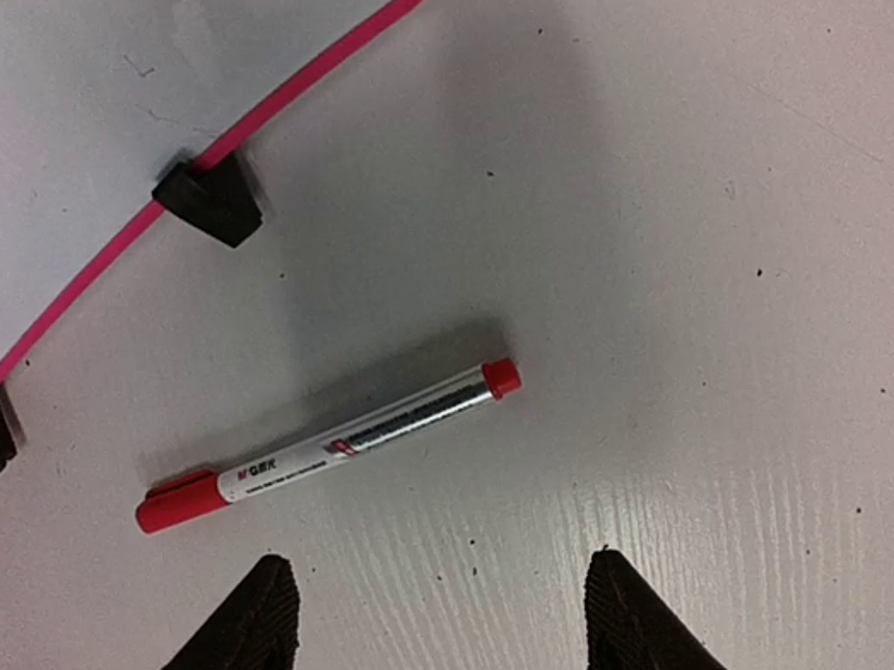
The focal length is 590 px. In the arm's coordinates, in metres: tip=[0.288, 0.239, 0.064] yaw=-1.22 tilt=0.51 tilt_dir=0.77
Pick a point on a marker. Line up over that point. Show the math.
Marker: pixel (199, 494)
Spot straight below the gripper: (504, 464)
Error right in the picture ~ -0.099 m
Error up in the picture ~ -0.018 m
Picture right, in the arm's axes = (cos(yaw), sin(yaw)) = (cos(-1.22), sin(-1.22)) = (0.344, -0.939)
Picture up, in the arm's axes = (-sin(yaw), cos(yaw)) = (0.939, 0.344)
Move = error right * picture right + error up * picture up = -0.099 * (0.344, -0.939) + (-0.018) * (0.939, 0.344) = (-0.051, 0.087) m
Target = tip + move = (0.288, 0.239) + (-0.051, 0.087) = (0.237, 0.326) m
Length of the move = sqrt((-0.051)**2 + 0.087**2) = 0.101 m
Lined up already (within 0.02 m)? 0.101 >= 0.02, so no
